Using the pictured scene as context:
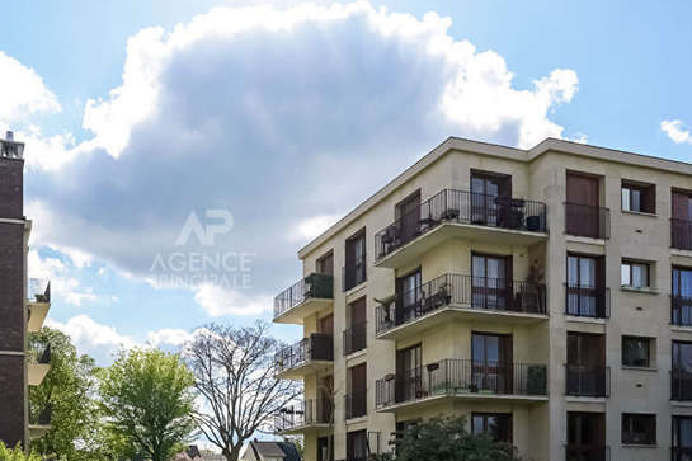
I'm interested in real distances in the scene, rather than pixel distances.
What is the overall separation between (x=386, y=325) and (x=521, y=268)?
5873mm

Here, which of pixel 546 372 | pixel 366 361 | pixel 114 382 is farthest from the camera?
pixel 114 382

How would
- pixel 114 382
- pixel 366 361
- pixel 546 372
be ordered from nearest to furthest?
pixel 546 372, pixel 366 361, pixel 114 382

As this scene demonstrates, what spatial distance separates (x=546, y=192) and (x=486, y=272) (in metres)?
3.40

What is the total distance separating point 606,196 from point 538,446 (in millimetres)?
9022

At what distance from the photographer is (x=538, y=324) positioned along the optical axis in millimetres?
31814

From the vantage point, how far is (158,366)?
58.8 metres

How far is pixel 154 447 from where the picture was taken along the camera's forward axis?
5790 cm

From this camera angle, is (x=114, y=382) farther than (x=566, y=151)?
Yes

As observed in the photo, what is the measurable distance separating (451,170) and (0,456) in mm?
17945

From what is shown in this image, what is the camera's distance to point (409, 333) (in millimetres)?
33826

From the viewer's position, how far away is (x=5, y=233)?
33826mm

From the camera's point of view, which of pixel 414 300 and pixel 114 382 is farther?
pixel 114 382

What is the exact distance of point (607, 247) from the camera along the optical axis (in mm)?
32563

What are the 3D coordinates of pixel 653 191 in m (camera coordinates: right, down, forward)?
(10.79, -1.37, 34.21)

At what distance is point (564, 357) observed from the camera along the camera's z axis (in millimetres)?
31199

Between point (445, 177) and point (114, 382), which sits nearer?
point (445, 177)

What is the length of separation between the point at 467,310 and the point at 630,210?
7.95 m

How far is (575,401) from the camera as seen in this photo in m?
31.1

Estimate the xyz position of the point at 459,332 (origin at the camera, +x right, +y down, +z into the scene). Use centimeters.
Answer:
(373, 348, 3130)

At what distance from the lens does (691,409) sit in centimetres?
3311

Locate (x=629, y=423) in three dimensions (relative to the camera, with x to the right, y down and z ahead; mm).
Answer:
(9436, 6587, 32075)

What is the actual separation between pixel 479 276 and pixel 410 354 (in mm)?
4596
